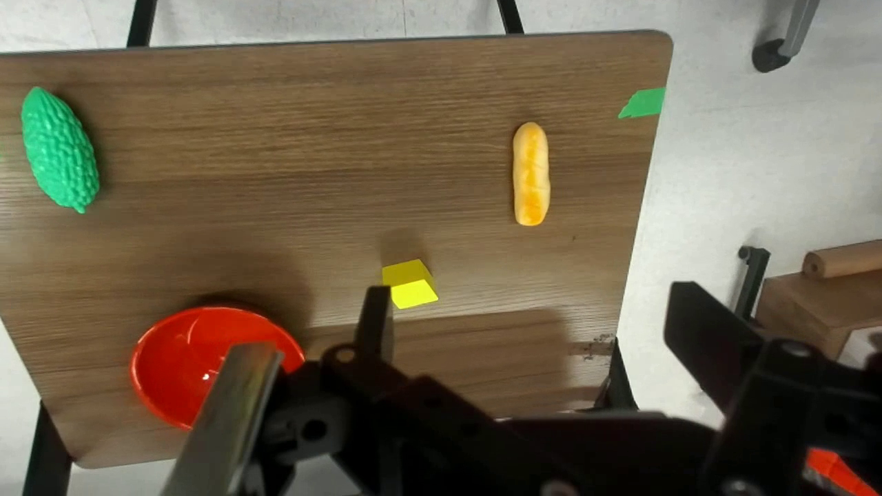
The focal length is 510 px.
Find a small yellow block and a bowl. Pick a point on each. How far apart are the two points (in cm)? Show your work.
Small yellow block: at (405, 276), depth ≈ 49.5 cm
Bowl: at (182, 348), depth ≈ 51.1 cm
Gap across the image ≈ 23.8 cm
Depth gap = 51.1 - 49.5 = 1.6 cm
Straight-line distance = √(gap across the image² + depth gap²) = √(23.8² + 1.6²) = 23.9 cm
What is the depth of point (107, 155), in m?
0.42
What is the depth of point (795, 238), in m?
1.44
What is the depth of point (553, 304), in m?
0.57
